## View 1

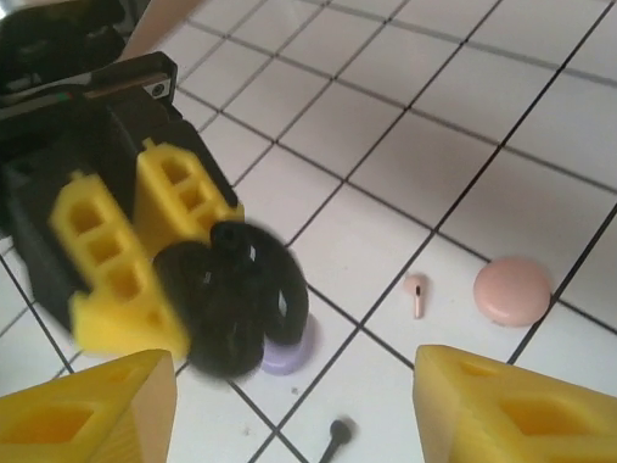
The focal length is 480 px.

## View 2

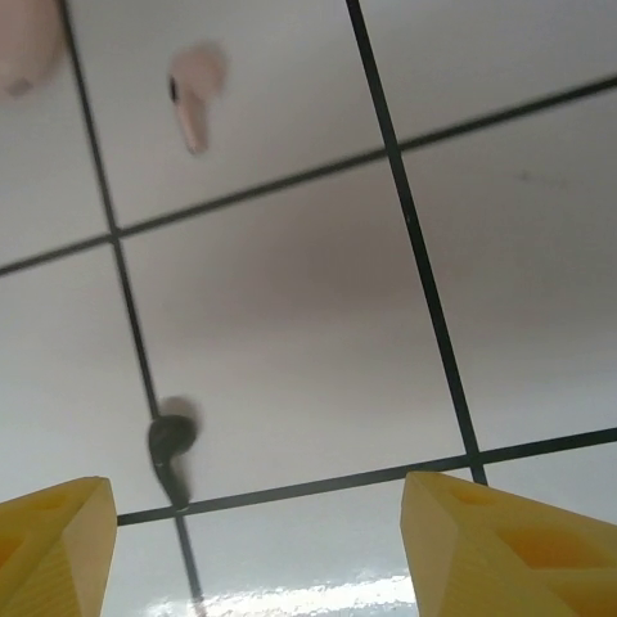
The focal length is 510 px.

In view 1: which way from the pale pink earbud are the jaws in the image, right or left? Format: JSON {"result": "left"}
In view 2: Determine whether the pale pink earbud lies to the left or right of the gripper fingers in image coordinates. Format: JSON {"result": "left"}
